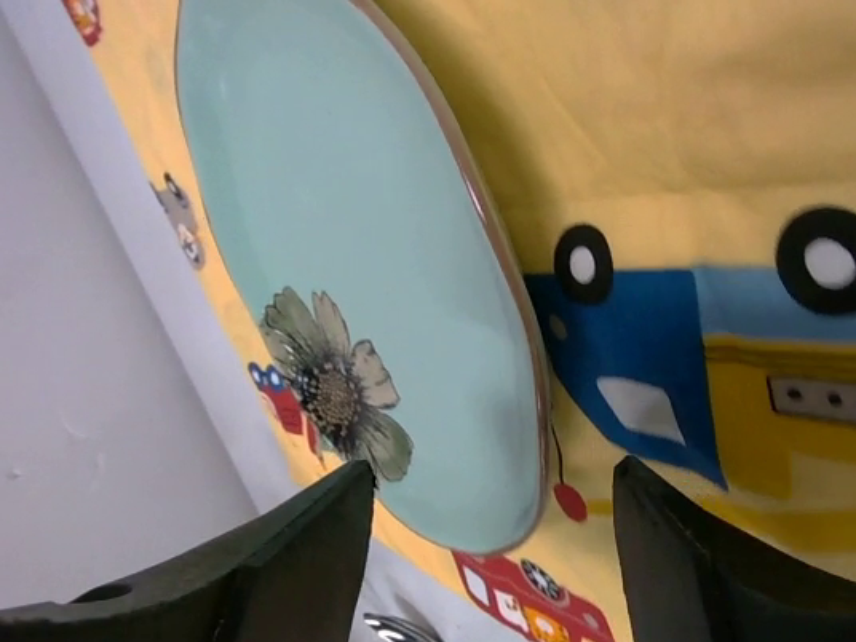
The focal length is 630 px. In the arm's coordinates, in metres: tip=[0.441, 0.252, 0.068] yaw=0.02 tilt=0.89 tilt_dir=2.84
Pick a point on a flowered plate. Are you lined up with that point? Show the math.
Flowered plate: pixel (356, 227)
Where the gripper would land if lowered straight down: (534, 444)
Error right in the image ≈ -0.090 m
Error up in the image ≈ 0.028 m
Image right, in the arm's axes = (cos(yaw), sin(yaw)) = (cos(0.02), sin(0.02)) = (1.000, 0.020)
Image up, in the arm's axes = (-sin(yaw), cos(yaw)) = (-0.020, 1.000)
Move = error right × image right + error up × image up = -0.090 × (1.000, 0.020) + 0.028 × (-0.020, 1.000) = (-0.091, 0.026) m
Target = tip + move = (0.441, 0.252) + (-0.091, 0.026) = (0.350, 0.278) m
Length of the move = √((-0.091)² + 0.026²) = 0.095 m
Lined up (within 0.02 m)? 0.095 ≥ 0.02, so no
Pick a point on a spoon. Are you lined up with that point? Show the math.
Spoon: pixel (400, 631)
Where the gripper would land if lowered straight down: (534, 444)
Error right in the image ≈ -0.142 m
Error up in the image ≈ -0.261 m
Image right, in the arm's axes = (cos(yaw), sin(yaw)) = (cos(0.02), sin(0.02)) = (1.000, 0.020)
Image up, in the arm's axes = (-sin(yaw), cos(yaw)) = (-0.020, 1.000)
Move = error right × image right + error up × image up = -0.142 × (1.000, 0.020) + (-0.261) × (-0.020, 1.000) = (-0.137, -0.264) m
Target = tip + move = (0.441, 0.252) + (-0.137, -0.264) = (0.304, -0.012) m
Length of the move = √((-0.137)² + (-0.264)²) = 0.297 m
Lined up (within 0.02 m)? 0.297 ≥ 0.02, so no
